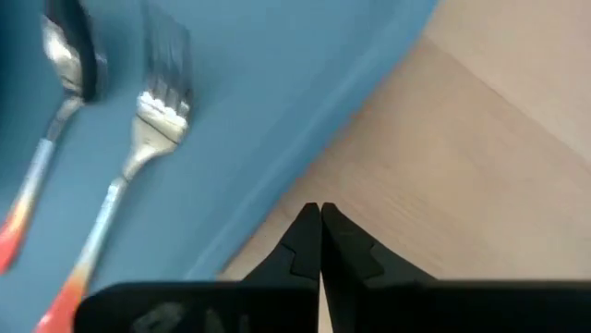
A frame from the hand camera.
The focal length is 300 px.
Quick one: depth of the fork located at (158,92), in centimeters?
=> 13.5 cm
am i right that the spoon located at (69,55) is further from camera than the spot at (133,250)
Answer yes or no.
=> no
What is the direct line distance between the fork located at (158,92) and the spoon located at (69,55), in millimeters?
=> 40 mm
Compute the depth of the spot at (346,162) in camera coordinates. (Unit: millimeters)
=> 126 mm
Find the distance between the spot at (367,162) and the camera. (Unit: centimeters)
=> 12.3 cm
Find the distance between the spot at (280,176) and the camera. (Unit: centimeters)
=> 13.4 cm
